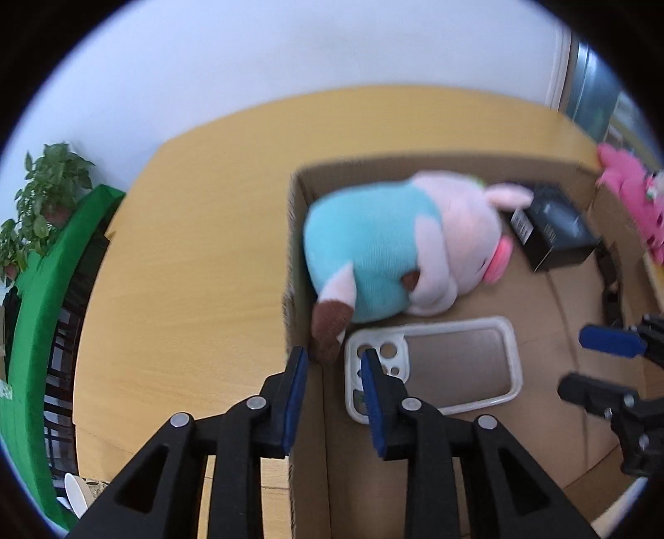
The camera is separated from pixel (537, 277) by 21.1 centimeters.
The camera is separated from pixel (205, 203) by 34.8 centimeters.
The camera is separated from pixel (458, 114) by 40.2 centimeters.
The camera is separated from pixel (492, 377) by 17.7 centimeters.
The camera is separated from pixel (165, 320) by 25.6 centimeters.
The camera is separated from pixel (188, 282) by 27.6 centimeters.
